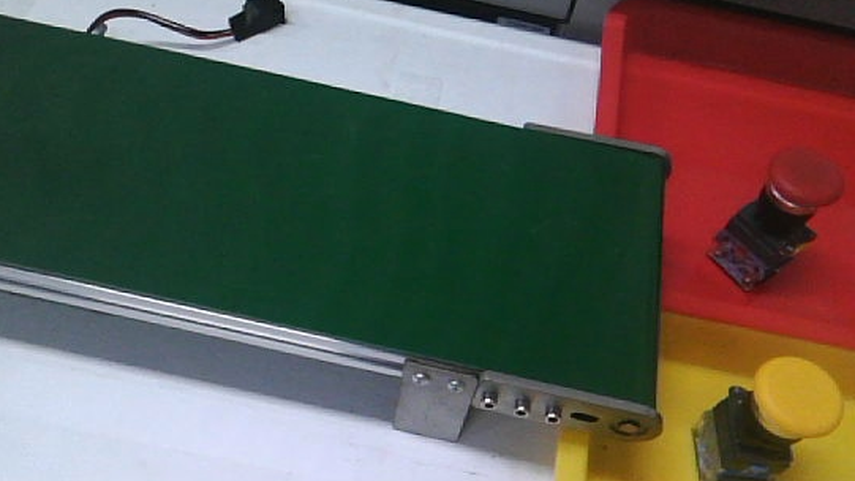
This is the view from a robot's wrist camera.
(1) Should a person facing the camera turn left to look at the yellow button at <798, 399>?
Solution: Yes.
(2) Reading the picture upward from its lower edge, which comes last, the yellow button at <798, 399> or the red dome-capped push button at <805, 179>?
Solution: The red dome-capped push button.
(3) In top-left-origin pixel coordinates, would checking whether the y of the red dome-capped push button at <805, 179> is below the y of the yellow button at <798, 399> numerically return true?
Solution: Yes.
